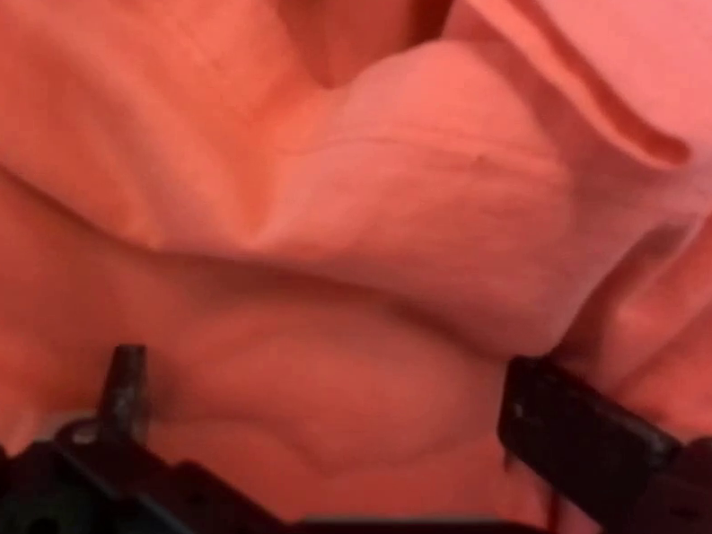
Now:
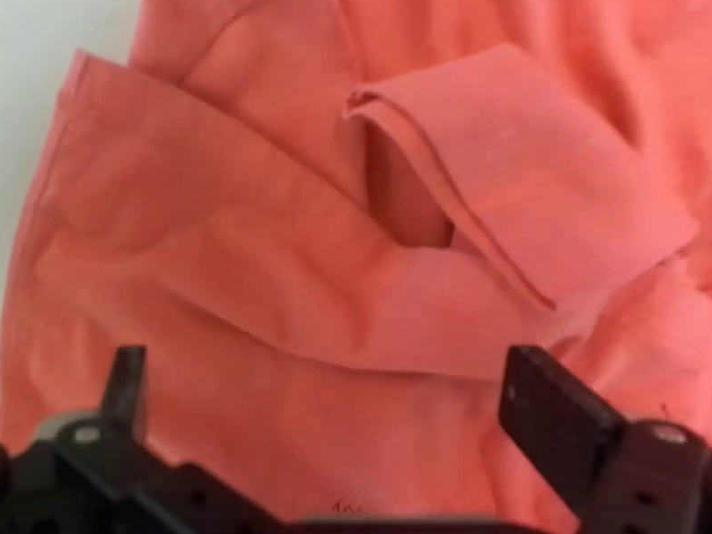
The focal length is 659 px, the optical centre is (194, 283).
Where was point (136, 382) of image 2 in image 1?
on the gripper
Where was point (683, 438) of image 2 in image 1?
on the gripper
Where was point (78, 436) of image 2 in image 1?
on the gripper
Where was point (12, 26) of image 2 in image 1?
out of view
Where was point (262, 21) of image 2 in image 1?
out of view
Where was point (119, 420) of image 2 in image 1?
on the gripper
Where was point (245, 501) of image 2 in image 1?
on the gripper
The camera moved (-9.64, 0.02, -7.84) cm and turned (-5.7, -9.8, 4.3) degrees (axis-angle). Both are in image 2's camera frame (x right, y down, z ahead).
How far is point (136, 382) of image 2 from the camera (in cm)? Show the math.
Match in image 1: it moves with the camera, so can't triangulate
Depth ≈ 13.6 cm
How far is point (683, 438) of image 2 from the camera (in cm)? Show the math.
Match in image 1: it moves with the camera, so can't triangulate
Depth ≈ 11.3 cm
